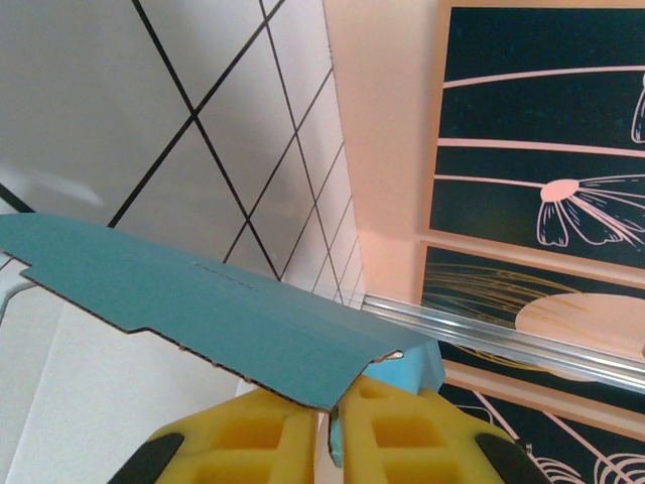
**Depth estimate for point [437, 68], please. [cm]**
~36.7 cm.

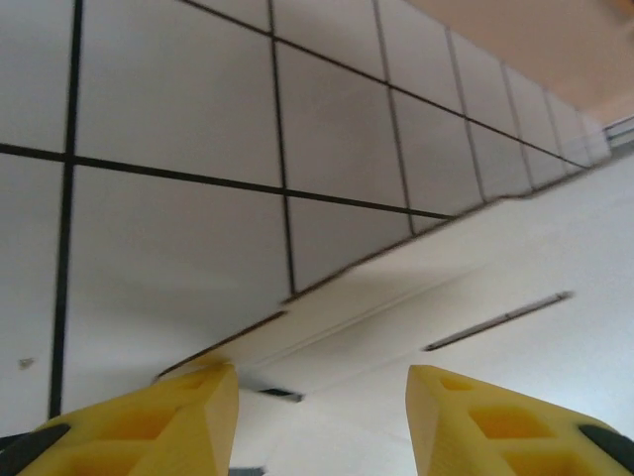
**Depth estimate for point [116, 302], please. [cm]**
~15.1 cm.

